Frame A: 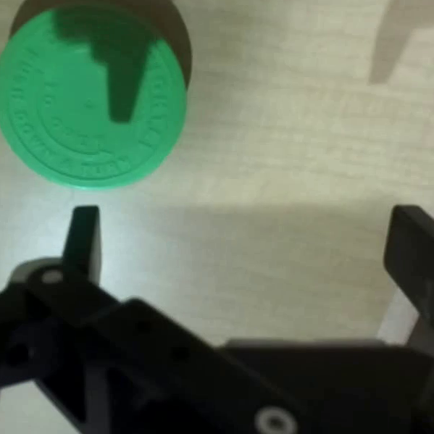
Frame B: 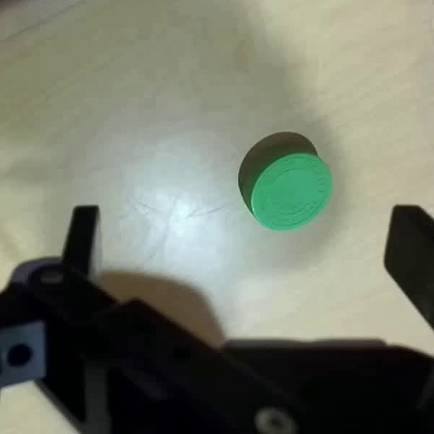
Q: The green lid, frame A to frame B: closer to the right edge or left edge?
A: right edge
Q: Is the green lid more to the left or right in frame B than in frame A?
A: right
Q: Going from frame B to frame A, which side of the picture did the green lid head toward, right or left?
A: left
